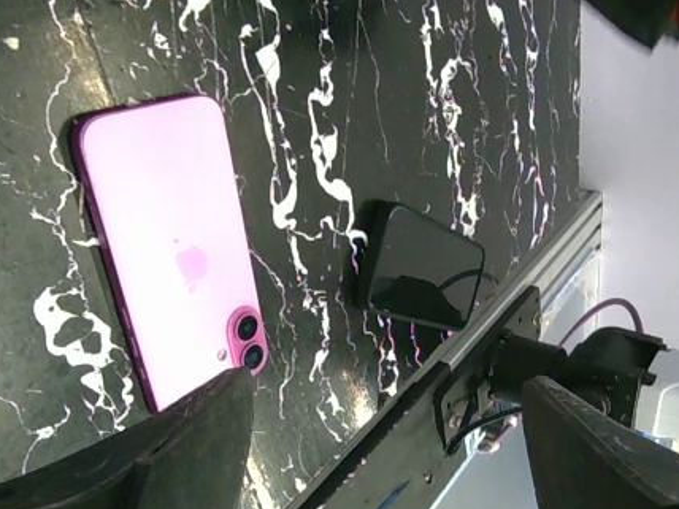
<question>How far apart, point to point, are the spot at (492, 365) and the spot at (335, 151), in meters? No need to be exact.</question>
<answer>Around 0.29 m.</answer>
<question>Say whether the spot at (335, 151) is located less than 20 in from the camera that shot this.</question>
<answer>Yes.</answer>
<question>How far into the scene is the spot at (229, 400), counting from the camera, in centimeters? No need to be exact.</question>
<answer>Around 12 cm.</answer>
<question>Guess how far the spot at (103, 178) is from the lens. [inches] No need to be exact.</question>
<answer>Around 10 in.</answer>
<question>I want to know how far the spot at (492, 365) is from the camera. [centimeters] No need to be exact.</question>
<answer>Around 56 cm.</answer>
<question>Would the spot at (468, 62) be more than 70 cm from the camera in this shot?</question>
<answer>No.</answer>
